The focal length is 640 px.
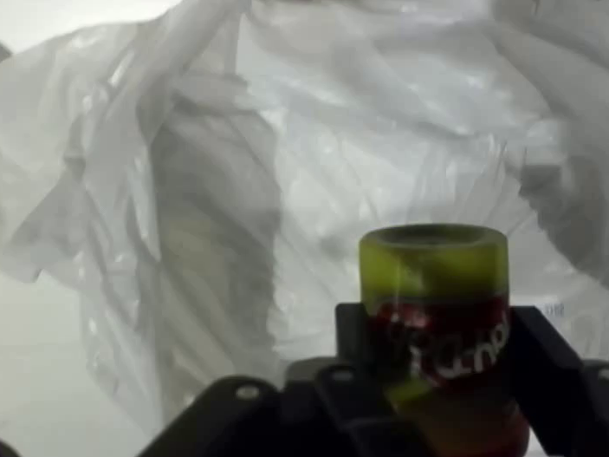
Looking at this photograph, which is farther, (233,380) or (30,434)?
(30,434)

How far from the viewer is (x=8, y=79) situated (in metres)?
0.27

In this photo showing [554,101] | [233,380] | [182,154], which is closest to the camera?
[233,380]

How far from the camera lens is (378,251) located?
0.15m

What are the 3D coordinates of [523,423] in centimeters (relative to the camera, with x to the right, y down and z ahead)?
(5.2, 4.7, 14.8)

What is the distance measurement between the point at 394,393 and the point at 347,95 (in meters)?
0.16

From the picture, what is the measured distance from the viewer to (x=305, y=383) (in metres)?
0.13

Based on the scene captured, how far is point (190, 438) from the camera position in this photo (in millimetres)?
104

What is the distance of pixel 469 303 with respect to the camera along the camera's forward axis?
0.469ft

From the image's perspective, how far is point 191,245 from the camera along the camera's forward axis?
11.53 inches

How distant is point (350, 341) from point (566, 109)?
0.565 ft

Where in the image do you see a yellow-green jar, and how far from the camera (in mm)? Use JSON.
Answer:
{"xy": [437, 267], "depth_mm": 143}

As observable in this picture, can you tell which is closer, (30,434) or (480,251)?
(480,251)

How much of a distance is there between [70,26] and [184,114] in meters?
0.06

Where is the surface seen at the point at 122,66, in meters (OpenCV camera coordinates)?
(-0.078, -0.069, 0.280)

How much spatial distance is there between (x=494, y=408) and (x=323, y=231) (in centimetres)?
15.8

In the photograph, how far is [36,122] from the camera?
274mm

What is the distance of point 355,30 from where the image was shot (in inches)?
10.52
